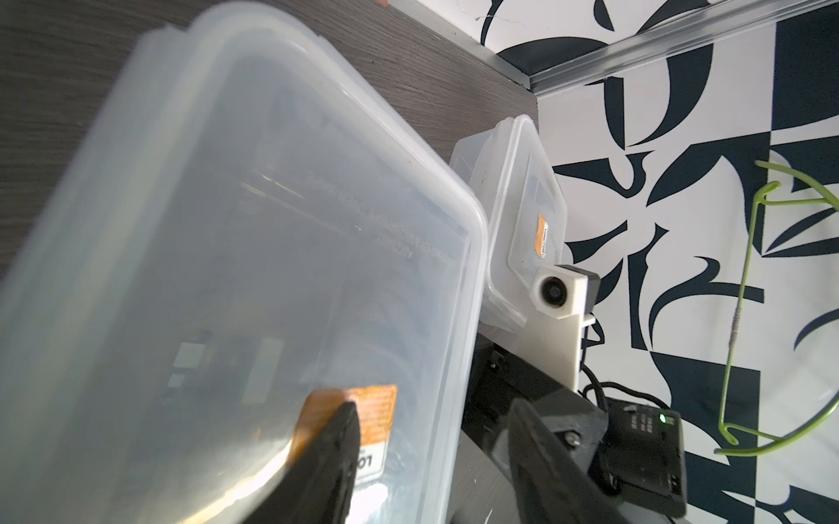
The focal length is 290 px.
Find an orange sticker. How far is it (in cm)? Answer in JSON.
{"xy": [543, 224], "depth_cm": 30.3}
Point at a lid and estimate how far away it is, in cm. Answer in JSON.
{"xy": [514, 184], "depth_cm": 25.7}
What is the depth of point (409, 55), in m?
0.268
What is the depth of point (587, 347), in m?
0.587
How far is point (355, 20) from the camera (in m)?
0.223
